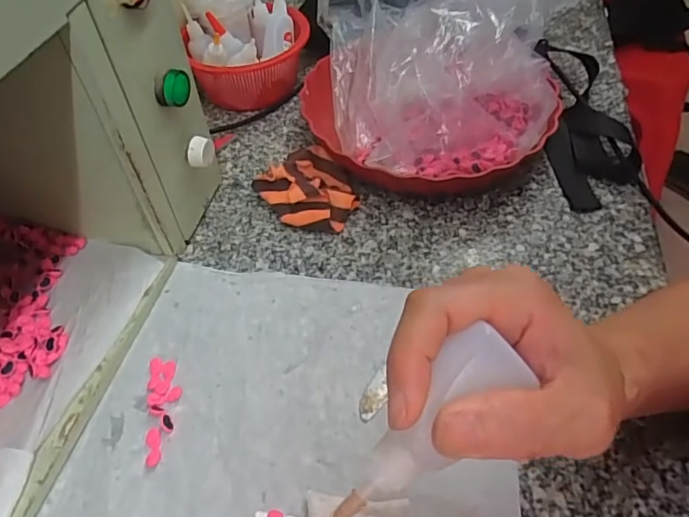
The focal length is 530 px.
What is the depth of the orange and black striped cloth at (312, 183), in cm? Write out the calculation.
Edge pixels: (282, 161), (341, 232)
Real span ≈ 8.7 cm
Span in pixels = √((341 - 282)² + (232 - 161)²) = 92 px
Distance from the camera = focal length × real span / span in pixels = 530 × 8.7 / 92 = 50.1 cm
